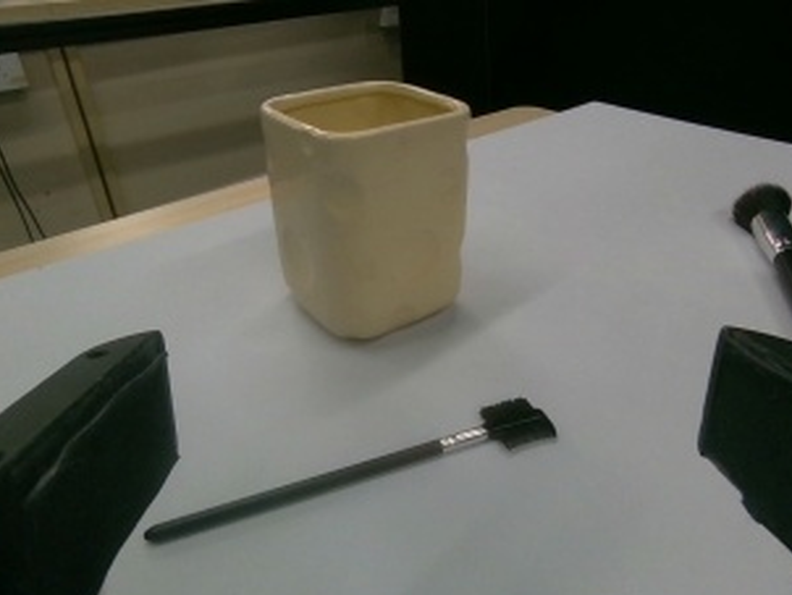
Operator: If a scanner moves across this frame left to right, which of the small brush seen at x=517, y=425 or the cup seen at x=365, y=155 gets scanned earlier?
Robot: the cup
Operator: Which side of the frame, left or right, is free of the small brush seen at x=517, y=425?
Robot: left
